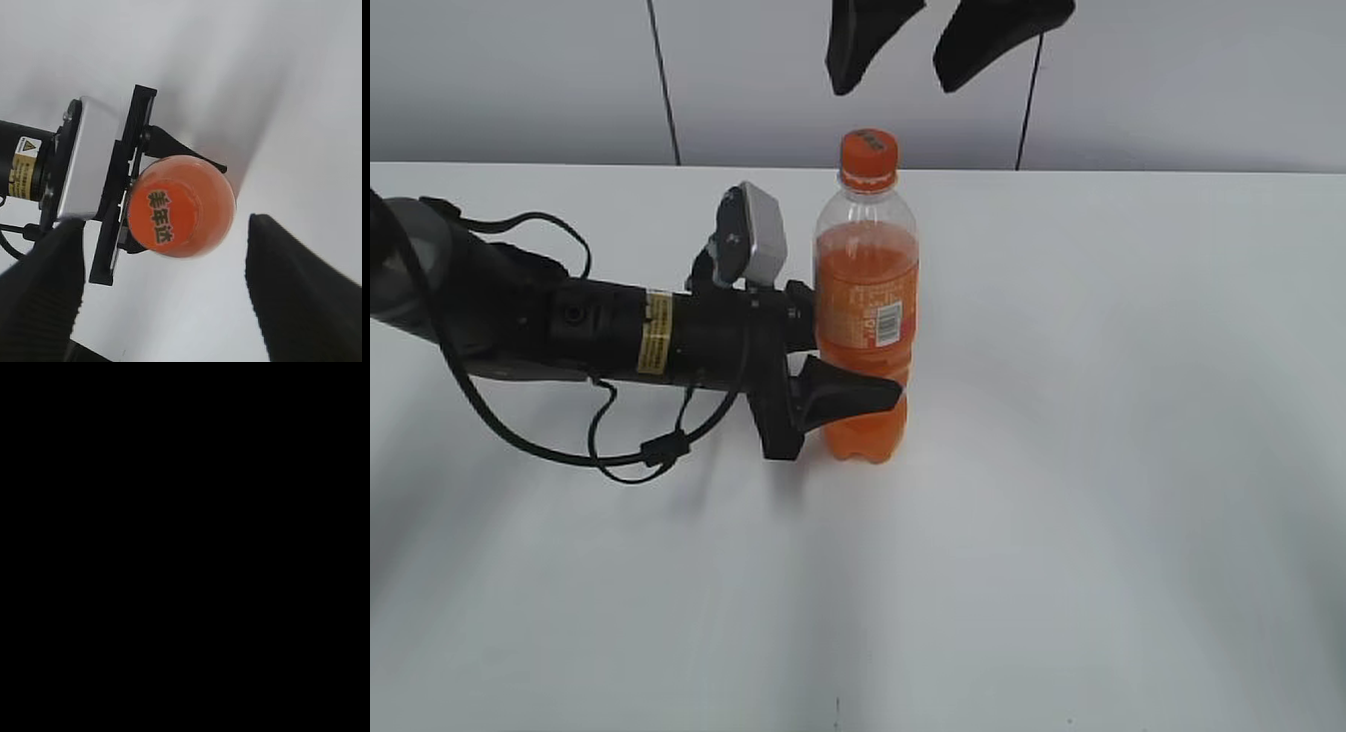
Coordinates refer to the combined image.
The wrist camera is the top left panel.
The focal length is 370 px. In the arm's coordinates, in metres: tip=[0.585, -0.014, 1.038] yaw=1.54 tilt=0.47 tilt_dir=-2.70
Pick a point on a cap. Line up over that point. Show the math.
Cap: at (162, 212)
Where the gripper would land: (181, 228)
Error right in the image ≈ -0.008 m
Error up in the image ≈ 0.007 m
Image right, in the arm's axes = (cos(yaw), sin(yaw)) = (cos(1.54), sin(1.54)) = (0.031, 1.000)
Image up, in the arm's axes = (-sin(yaw), cos(yaw)) = (-1.000, 0.031)
Move = error right · image right + error up · image up = -0.008 · (0.031, 1.000) + 0.007 · (-1.000, 0.031) = (-0.007, -0.008) m
New position = tip + move = (0.585, -0.014) + (-0.007, -0.008) = (0.578, -0.022) m
Distance to move = √((-0.007)² + (-0.008)²) = 0.011 m
Lined up before moving (within 0.02 m)? 0.011 < 0.02, so yes
